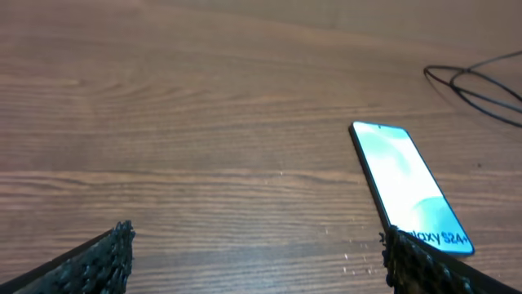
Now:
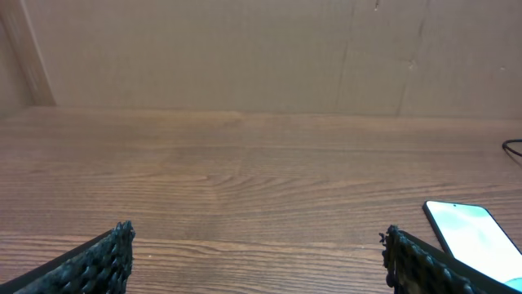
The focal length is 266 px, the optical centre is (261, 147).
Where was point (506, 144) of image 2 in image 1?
[427, 69]
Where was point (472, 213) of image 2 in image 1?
[395, 136]
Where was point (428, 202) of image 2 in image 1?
[355, 123]
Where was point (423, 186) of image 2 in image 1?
[352, 106]
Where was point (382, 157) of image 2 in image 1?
[312, 72]
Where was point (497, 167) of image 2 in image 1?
[418, 91]
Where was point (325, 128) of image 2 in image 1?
[252, 34]
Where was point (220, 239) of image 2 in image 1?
[90, 168]
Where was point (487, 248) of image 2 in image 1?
[404, 171]
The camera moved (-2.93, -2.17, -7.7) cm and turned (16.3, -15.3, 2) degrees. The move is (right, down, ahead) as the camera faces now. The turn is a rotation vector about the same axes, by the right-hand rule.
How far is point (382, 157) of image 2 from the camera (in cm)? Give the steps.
Same point in image 1: (312, 72)
Lens distortion: small
With the camera's turn undone = (312, 72) rotated by (-16.3, 15.3, -2) degrees = (387, 144)
Disparity in y = 144 − 157 = -13 px
Pixels from centre = 144 − 147 = -3 px
Depth = (focal length × move down − pixels from centre × move ahead) / disparity = (266 × (-2.17) − (-3) × (-7.7)) / (-13) = (-577.22 − 23.1) / (-13) = -600.32 / (-13) = 46.2 cm
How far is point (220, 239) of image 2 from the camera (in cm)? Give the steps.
Same point in image 1: (90, 168)
Lens distortion: small
With the camera's turn undone = (90, 168) rotated by (-16.3, 15.3, -2) degrees = (172, 245)
Disparity in x = 172 − 220 = -48 px
Pixels from centre = 172 − 261 = -89 px
Depth = (focal length × move right − pixels from centre × move ahead) / disparity = (266 × (-2.93) − (-89) × (-7.7)) / (-48) = (-779.38 − 685.3) / (-48) = -1464.68 / (-48) = 30.5 cm
